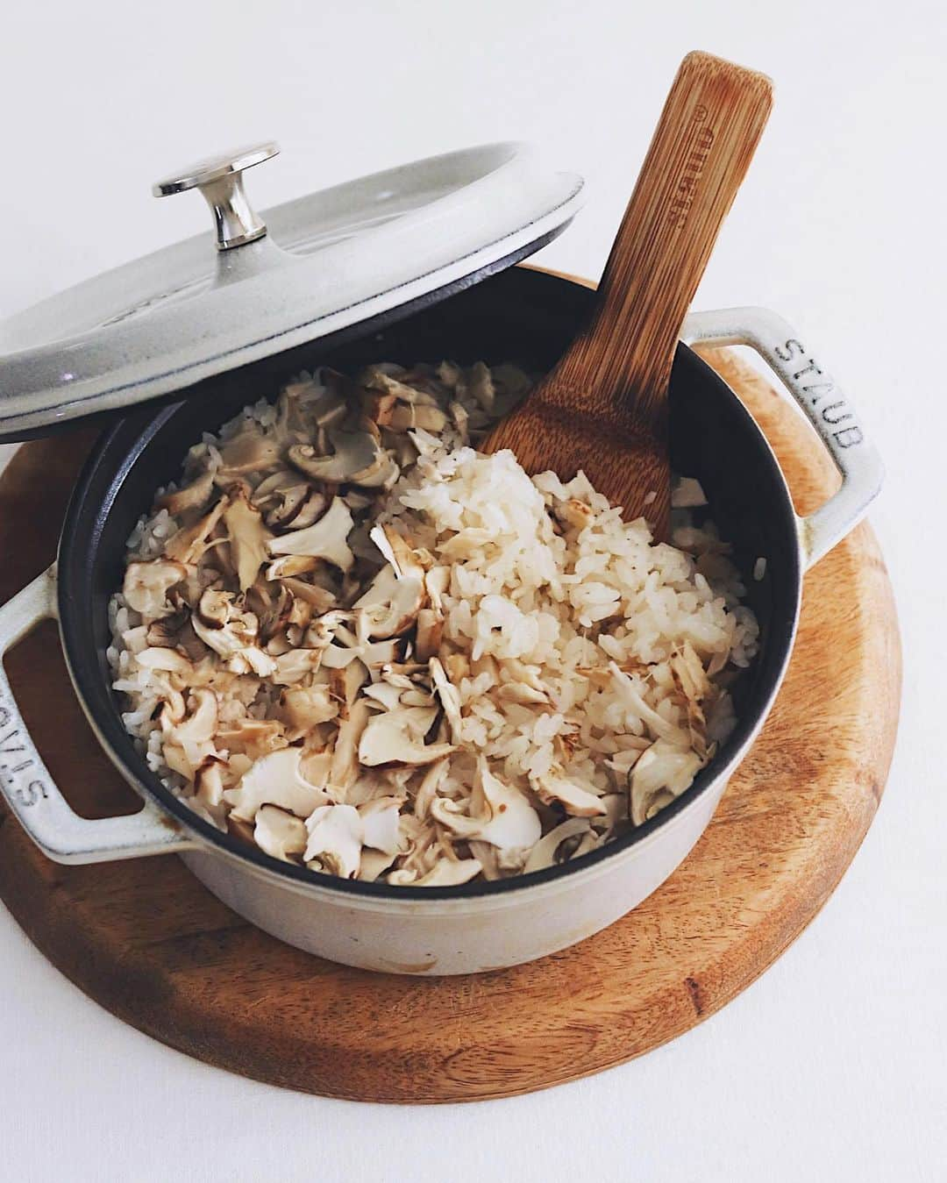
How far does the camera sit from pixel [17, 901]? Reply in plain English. The image puts pixel [17, 901] at a depth of 57.6 centimetres.
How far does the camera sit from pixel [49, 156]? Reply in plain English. The image puts pixel [49, 156] at a depth of 78.7 centimetres.
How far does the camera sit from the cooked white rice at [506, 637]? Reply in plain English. The image puts the cooked white rice at [506, 637] at a depth of 56.3 centimetres.
